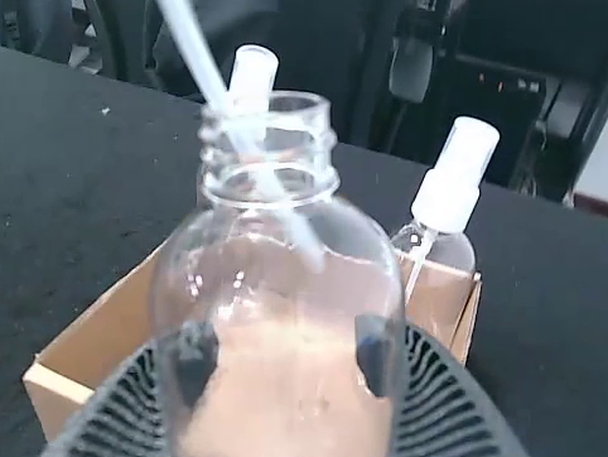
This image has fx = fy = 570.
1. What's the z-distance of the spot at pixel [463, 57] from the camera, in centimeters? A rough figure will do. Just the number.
126
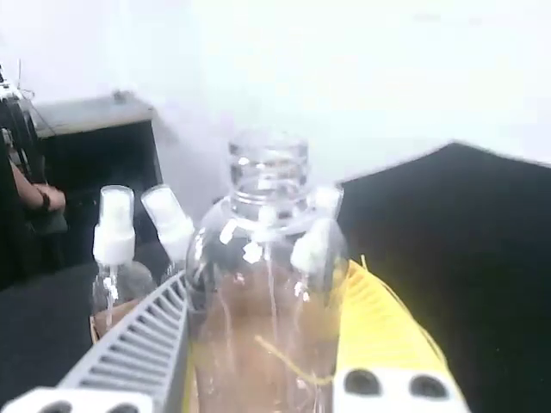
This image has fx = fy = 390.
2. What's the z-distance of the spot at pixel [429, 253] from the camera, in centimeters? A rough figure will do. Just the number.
44
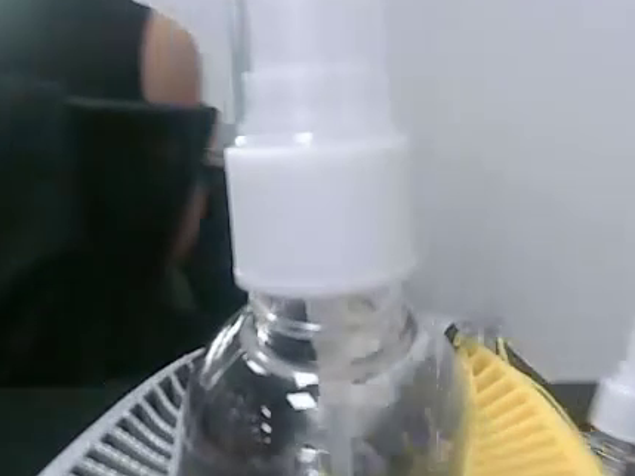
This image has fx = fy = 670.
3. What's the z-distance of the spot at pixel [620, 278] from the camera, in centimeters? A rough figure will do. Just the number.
105
